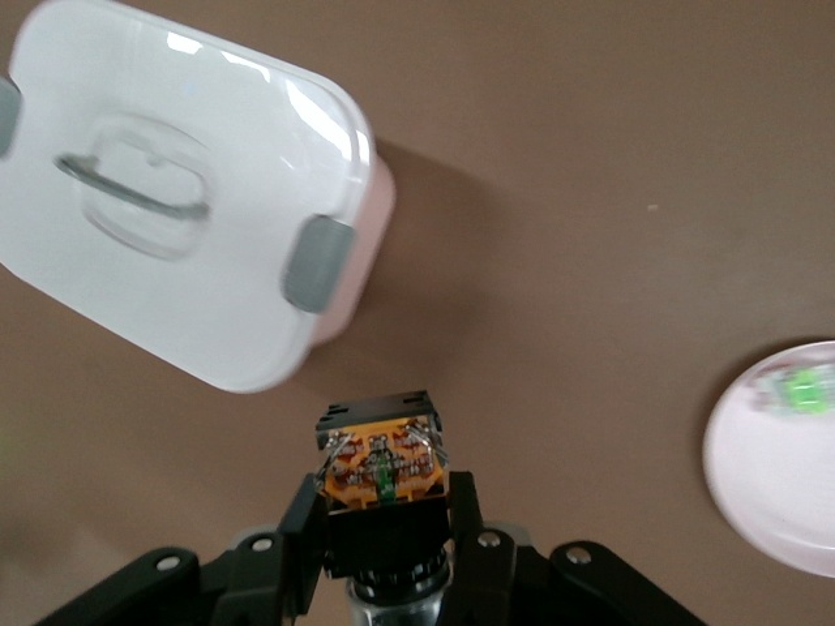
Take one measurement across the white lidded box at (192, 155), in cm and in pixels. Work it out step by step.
Actual size: about 23.7 cm
Edge pixels: (122, 336), (235, 45)
Size in pixels = sqrt((235 - 122)^2 + (336 - 45)^2) = 312 px
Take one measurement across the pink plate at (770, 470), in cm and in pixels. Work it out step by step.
Actual size: about 16.1 cm
Edge pixels: (768, 357), (768, 554)
Size in pixels = 554 - 357 = 197 px
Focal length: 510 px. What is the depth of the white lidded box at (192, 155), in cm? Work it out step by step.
Depth = focal length * actual size / size in pixels = 510 * 23.7 / 312 = 38.7 cm
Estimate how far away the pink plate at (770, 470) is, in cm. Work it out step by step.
Depth = focal length * actual size / size in pixels = 510 * 16.1 / 197 = 41.7 cm
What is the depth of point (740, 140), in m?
0.408
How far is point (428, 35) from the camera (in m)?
0.475
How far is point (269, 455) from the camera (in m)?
0.544
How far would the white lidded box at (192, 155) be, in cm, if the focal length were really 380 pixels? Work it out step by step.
Depth = focal length * actual size / size in pixels = 380 * 23.7 / 312 = 28.9 cm
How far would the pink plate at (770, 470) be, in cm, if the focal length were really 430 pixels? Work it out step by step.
Depth = focal length * actual size / size in pixels = 430 * 16.1 / 197 = 35.1 cm
